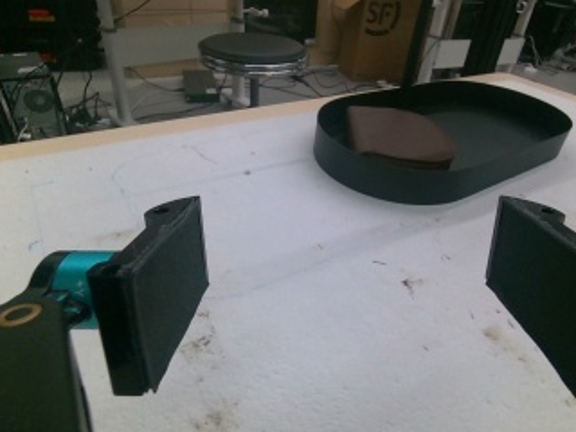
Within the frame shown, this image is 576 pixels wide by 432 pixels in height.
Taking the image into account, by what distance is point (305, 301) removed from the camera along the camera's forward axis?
211 mm

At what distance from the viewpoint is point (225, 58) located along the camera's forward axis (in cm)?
104.2

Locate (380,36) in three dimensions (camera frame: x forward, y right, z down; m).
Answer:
(2.467, 0.597, -1.150)

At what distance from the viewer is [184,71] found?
2.318m

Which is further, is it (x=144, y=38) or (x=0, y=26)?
(x=0, y=26)

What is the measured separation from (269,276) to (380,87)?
8.427 ft

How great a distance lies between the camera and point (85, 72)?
7.139ft

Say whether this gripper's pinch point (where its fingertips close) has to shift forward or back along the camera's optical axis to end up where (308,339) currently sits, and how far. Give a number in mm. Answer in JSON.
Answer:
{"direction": "forward", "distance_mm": 80}

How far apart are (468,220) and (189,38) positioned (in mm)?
1772

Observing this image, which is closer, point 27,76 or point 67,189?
point 67,189

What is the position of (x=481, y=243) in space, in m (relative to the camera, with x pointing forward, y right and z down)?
(0.259, 0.133, 0.019)

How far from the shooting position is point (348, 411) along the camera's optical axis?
0.163 m

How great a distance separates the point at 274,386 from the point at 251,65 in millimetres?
986

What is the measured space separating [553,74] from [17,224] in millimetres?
3980

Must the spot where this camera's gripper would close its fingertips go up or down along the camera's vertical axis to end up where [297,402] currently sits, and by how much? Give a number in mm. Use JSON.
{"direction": "down", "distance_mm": 72}

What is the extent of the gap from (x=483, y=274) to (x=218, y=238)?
0.548 feet

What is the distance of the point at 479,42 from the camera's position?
1.411 meters

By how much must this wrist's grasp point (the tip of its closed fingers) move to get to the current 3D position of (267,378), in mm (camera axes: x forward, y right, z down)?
(62, -26, 65)

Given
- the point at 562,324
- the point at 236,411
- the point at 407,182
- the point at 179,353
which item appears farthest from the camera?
the point at 407,182

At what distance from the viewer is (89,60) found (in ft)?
7.540

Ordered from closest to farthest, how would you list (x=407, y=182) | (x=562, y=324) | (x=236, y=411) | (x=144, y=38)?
(x=562, y=324), (x=236, y=411), (x=407, y=182), (x=144, y=38)

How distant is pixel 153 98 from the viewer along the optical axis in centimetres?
212.0

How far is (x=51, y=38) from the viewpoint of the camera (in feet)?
7.286

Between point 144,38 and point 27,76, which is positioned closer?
point 27,76

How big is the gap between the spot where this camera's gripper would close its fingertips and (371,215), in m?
0.173

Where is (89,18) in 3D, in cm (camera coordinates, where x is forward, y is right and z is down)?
(218.5, -107.8, -107.3)
